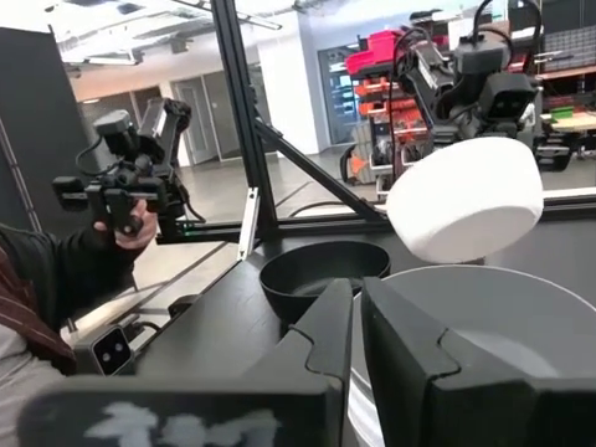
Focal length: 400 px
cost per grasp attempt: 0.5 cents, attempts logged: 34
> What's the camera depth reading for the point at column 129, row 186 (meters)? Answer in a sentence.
In this image, the depth of the point at column 129, row 186 is roughly 0.520 m.
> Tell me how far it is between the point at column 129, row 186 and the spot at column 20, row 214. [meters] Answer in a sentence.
Measured in 3D, the distance from the point at column 129, row 186 to the spot at column 20, row 214 is 2.094 m.
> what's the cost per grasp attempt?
0.5 cents
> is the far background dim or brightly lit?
brightly lit
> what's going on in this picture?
a robot gripper is over a dark table with some round dishes on it, with other robot arms and a person's hand nearby in a bright workshop.
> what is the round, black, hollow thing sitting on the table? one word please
bowl
